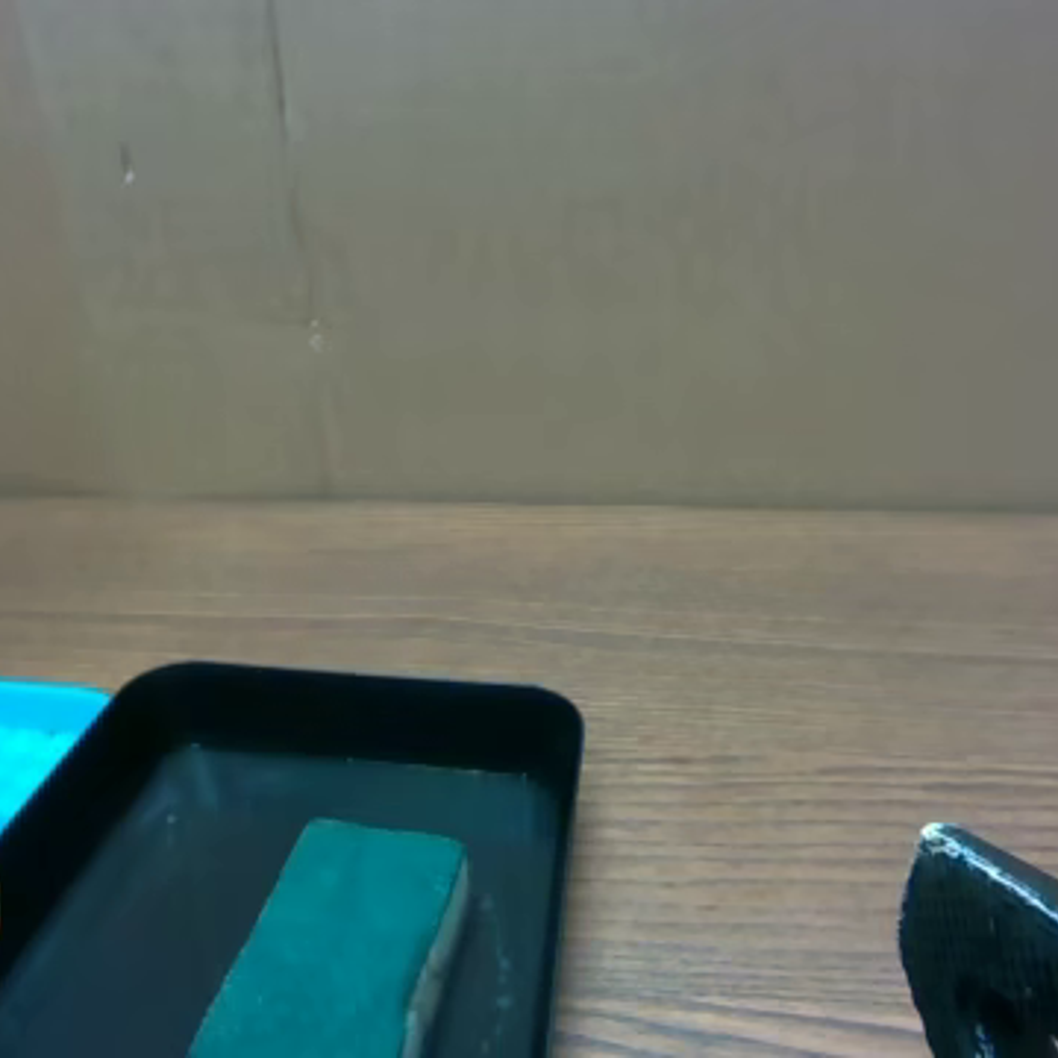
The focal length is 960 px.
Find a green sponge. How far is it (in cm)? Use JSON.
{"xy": [336, 980], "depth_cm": 26.7}
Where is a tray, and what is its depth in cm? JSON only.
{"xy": [230, 750], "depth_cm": 40.3}
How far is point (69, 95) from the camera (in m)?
0.57
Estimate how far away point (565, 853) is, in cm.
30.4
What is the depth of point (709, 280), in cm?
55.3
